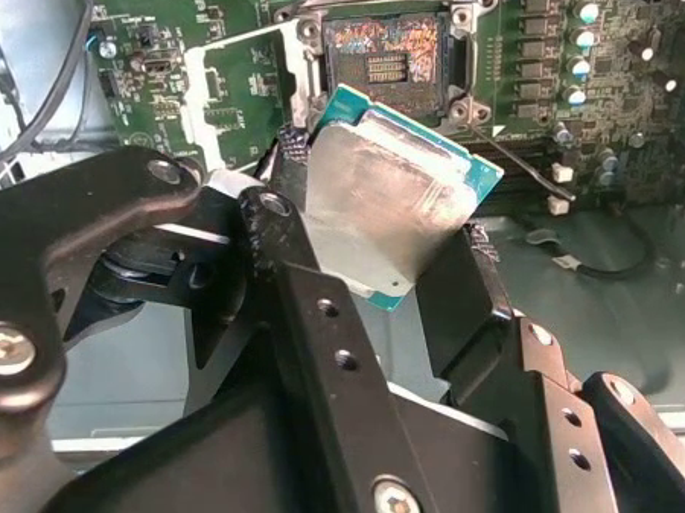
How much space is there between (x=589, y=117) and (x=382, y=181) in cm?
21.1

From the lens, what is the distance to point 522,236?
1.105 feet

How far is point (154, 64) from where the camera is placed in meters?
0.291

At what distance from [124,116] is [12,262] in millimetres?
260

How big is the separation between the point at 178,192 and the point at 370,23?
0.206 m

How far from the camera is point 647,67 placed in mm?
292

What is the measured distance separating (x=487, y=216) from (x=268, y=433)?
292 mm

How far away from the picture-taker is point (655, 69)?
29.2 cm

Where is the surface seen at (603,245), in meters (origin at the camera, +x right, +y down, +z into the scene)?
(0.137, -0.006, 0.317)

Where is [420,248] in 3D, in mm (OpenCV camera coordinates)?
(20, -2, 151)

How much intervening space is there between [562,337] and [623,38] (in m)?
0.144

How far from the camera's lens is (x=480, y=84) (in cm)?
29.8

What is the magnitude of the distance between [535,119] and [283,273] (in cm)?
25.3

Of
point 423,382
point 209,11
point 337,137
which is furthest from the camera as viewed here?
point 209,11

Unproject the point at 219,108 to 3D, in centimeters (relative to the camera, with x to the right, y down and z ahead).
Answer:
(-6.3, -7.6, 30.7)

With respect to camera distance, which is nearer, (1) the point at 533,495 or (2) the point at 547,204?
(1) the point at 533,495

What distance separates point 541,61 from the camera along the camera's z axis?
0.942ft

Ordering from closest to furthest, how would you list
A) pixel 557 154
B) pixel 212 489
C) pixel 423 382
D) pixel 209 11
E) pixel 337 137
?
pixel 212 489, pixel 337 137, pixel 423 382, pixel 209 11, pixel 557 154

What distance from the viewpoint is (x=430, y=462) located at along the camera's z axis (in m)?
0.077

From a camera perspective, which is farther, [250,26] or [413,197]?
[250,26]

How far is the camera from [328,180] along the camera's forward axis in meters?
0.142

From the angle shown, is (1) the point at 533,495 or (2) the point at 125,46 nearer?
(1) the point at 533,495

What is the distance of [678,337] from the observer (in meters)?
0.263
